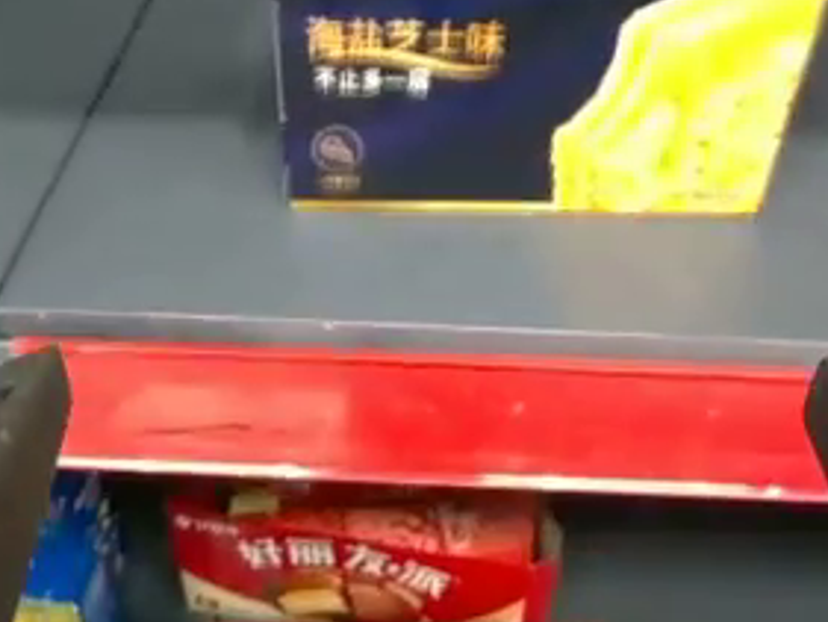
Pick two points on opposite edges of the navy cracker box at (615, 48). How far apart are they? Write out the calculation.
True size ~ 15.4 cm
Edges: (278, 48), (811, 48)
Size in the image = 811 - 278 = 533 px
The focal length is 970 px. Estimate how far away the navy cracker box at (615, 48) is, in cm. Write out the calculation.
Distance = focal length * true size / size in the image = 970 * 15.4 / 533 = 28.0 cm
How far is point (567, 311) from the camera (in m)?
0.284
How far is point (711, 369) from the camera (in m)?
0.272
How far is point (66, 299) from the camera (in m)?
0.285
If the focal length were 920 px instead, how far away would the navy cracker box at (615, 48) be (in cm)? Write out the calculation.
Distance = focal length * true size / size in the image = 920 * 15.4 / 533 = 26.6 cm
